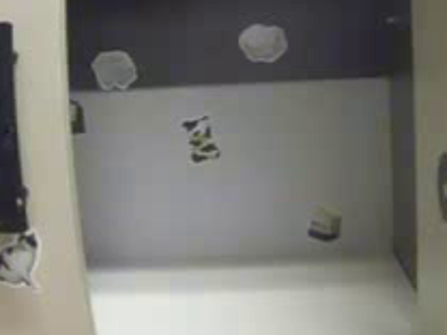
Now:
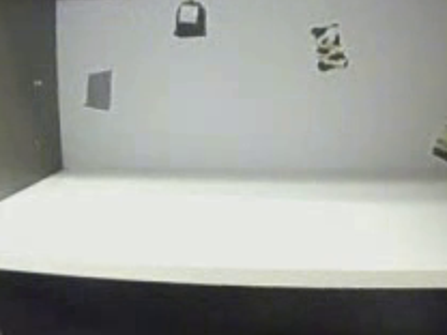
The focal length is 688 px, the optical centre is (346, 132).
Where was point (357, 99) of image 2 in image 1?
[231, 188]
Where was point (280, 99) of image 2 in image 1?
[158, 191]
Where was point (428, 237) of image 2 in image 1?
[297, 325]
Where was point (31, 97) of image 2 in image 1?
out of view
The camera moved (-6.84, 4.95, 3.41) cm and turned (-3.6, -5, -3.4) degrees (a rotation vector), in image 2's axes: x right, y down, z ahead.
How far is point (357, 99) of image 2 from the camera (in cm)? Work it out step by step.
In image 1: (231, 188)
Lens distortion: too large to triangulate
Estimated depth ≈ 66.3 cm
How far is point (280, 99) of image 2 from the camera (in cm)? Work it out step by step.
In image 1: (158, 191)
Lens distortion: too large to triangulate
Estimated depth ≈ 66.3 cm
